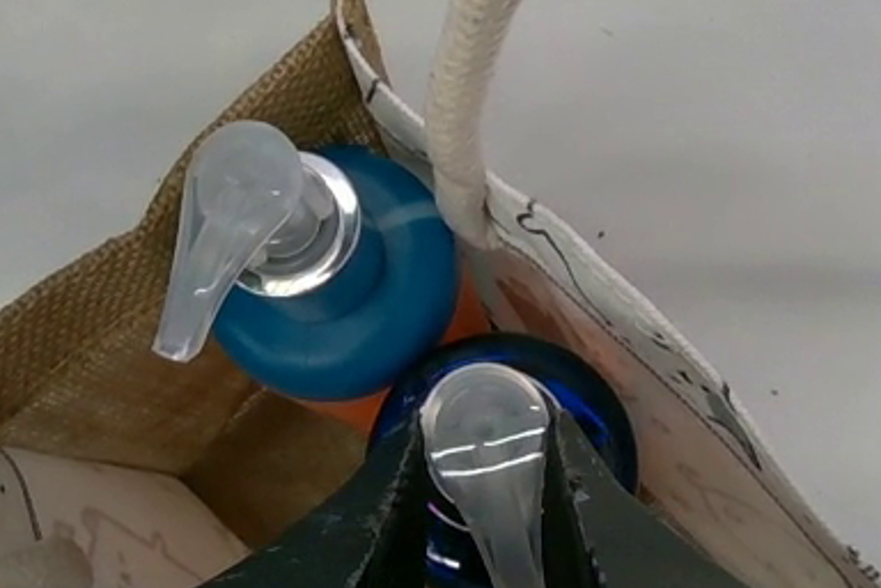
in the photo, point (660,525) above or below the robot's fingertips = below
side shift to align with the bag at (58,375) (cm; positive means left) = +9.3
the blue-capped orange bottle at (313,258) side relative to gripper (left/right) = left
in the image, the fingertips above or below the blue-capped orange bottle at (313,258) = below
